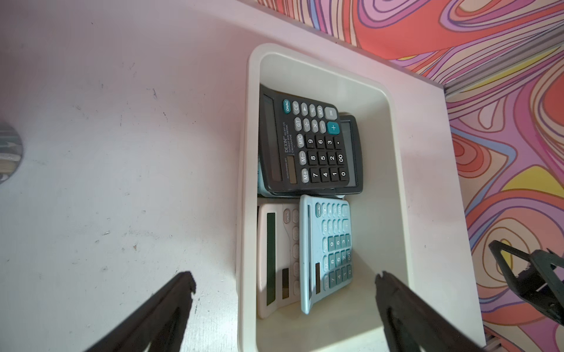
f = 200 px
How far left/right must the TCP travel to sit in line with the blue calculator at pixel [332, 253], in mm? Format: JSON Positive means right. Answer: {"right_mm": 68}
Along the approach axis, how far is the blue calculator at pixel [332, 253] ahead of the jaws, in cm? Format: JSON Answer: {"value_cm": 13}
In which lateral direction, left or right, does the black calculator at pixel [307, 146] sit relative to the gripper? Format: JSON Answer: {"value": "right"}
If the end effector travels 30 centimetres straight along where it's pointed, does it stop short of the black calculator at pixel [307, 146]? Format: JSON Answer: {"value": false}
